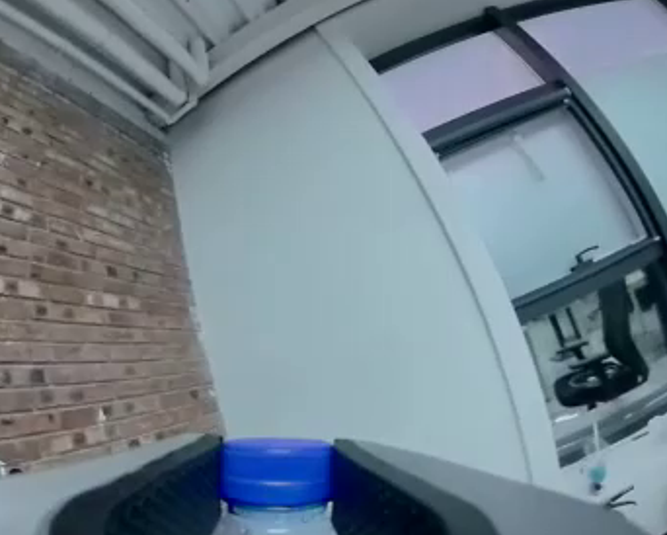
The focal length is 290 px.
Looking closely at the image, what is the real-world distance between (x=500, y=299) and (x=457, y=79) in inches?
51.36

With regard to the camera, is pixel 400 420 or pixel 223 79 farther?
pixel 223 79

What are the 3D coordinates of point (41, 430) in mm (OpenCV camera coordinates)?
(-663, 376, 417)

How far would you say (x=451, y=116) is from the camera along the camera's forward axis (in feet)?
4.74

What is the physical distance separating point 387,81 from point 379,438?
5.868ft

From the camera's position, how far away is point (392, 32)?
4.897 feet

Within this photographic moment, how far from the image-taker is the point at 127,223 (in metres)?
0.99

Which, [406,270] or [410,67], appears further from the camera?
[410,67]

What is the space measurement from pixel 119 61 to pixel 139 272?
3.050ft

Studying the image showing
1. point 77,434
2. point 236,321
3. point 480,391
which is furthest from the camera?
point 236,321

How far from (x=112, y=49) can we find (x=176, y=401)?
143.8cm

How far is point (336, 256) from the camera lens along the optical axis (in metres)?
1.09

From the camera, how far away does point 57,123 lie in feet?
2.52

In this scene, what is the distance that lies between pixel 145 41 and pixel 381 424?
197.8 cm

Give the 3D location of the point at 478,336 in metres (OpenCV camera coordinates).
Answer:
(0.464, 0.210, 0.898)

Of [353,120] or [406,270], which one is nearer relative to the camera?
[406,270]

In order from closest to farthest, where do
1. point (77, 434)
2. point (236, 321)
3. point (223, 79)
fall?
point (77, 434) → point (236, 321) → point (223, 79)

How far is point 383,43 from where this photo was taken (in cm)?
154.6

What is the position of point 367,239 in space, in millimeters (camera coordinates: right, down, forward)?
(123, -101, 1067)

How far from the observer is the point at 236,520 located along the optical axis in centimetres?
8.1

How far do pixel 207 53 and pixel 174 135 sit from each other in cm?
52.3

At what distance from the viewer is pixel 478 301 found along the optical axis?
0.91m

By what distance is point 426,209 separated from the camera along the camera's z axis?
1.03m
